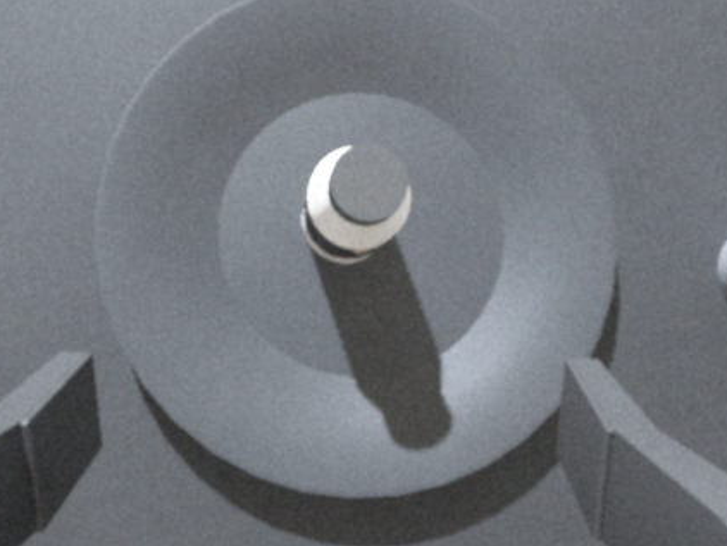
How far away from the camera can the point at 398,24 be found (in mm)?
360

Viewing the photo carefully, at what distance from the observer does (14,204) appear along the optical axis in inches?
13.54

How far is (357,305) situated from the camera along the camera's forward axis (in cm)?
35.6

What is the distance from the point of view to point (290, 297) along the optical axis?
13.88 inches

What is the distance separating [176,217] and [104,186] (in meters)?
0.035

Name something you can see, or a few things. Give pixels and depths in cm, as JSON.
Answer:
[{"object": "plate", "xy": [395, 321], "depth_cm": 35.8}, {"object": "bottle", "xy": [355, 202], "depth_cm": 27.1}]

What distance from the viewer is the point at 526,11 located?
1.270ft

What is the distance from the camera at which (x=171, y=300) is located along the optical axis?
0.336m

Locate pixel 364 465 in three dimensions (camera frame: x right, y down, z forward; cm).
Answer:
(0.0, 8.9, 33.6)

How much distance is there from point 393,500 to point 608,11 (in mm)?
286

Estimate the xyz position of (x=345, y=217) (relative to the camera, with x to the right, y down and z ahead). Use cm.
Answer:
(-0.7, -2.1, 27.8)

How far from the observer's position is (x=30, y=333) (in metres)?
0.340

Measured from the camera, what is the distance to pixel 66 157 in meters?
0.349
